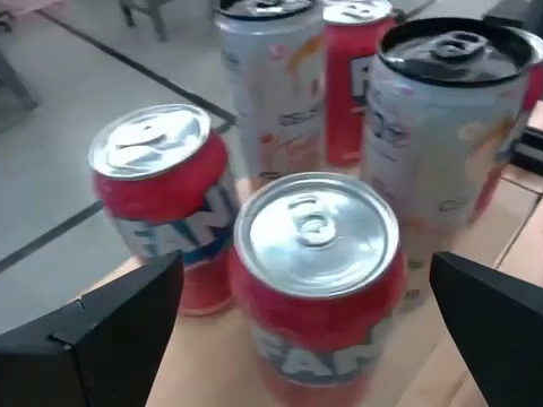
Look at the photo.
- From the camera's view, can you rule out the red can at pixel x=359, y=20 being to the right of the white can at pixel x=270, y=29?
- No
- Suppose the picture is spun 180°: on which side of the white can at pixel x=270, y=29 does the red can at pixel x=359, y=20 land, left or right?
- Left
